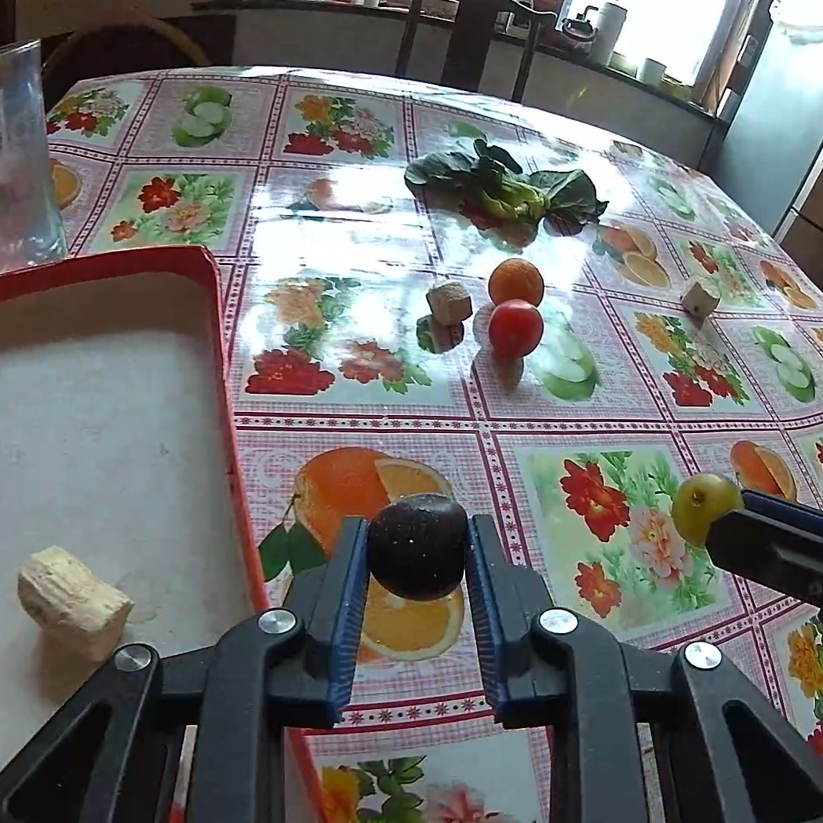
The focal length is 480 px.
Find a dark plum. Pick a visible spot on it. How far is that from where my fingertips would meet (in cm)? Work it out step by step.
Where the fingertips would meet: pixel (414, 531), depth ≈ 13.1 cm
Dark plum: pixel (418, 546), depth ≈ 11.3 cm
Forward = object depth - fingertip depth = 11.3 - 13.1 = -1.8 cm
Right of the fingertips ≈ 0.1 cm
Down from the fingertips ≈ -0.1 cm
Straight-line distance = √(forward² + right² + down²) = √((-1.8)² + 0.1² + (-0.1)²) = 1.8 cm
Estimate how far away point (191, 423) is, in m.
0.19
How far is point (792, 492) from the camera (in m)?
0.25
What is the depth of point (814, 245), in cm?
108.6
